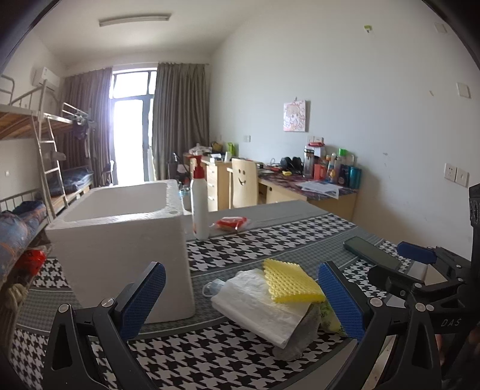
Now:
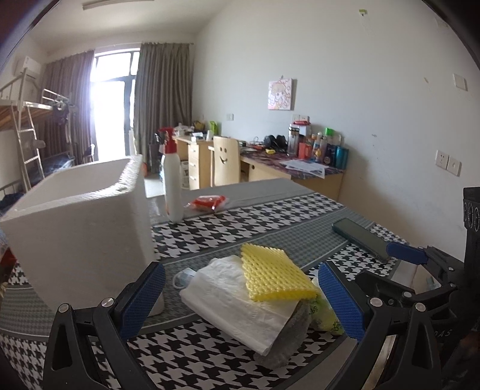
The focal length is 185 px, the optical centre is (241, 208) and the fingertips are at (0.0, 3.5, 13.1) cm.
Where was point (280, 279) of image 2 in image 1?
[296, 286]
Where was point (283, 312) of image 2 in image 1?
[298, 312]
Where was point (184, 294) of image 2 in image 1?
[215, 300]
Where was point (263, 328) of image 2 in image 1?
[282, 325]
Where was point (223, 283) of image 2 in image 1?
[249, 290]
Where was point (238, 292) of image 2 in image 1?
[261, 297]
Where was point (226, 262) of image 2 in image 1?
[251, 274]
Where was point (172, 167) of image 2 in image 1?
[200, 191]
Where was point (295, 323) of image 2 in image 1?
[308, 321]
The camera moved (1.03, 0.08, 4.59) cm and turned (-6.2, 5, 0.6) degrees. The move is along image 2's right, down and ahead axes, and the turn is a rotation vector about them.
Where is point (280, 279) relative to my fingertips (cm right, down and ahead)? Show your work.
Match in image 1: (296, 286)
Lens distortion: too large to triangulate
Depth ≈ 16.3 cm
Right of the camera ≈ 3.6 cm
Down from the camera ≈ 6.7 cm
Offset = (right, down, depth) - fingertips = (3.6, 6.7, 16.3) - (0.0, 3.5, 13.1) = (3.6, 3.2, 3.2) cm
Is that point where the fingertips would close? no
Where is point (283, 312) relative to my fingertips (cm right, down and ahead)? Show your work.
Match in image 1: (298, 312)
Lens distortion: too large to triangulate
Depth ≈ 14.7 cm
Right of the camera ≈ 3.8 cm
Down from the camera ≈ 9.4 cm
Offset = (right, down, depth) - fingertips = (3.8, 9.4, 14.7) - (0.0, 3.5, 13.1) = (3.8, 5.9, 1.6) cm
Is that point where the fingertips would close? no
